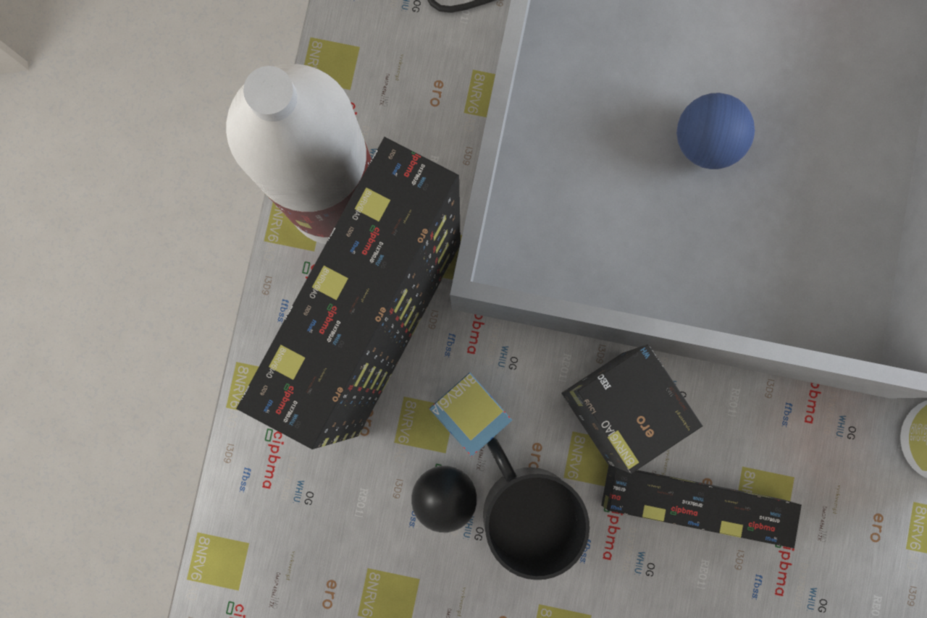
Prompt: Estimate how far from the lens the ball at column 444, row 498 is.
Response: About 829 mm

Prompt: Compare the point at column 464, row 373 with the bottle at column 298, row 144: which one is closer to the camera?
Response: The bottle at column 298, row 144

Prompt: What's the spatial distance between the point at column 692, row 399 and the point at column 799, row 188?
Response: About 216 mm

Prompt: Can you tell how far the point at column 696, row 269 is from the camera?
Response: About 902 mm

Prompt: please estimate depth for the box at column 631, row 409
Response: About 765 mm

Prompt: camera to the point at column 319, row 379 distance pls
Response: About 621 mm

